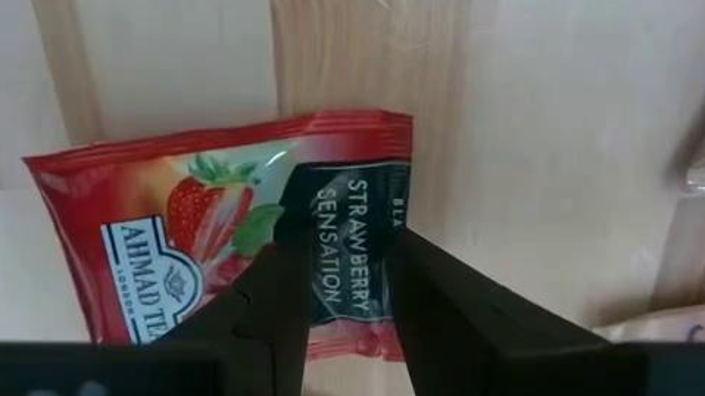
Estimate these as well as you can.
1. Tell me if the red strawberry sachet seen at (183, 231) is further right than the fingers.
No.
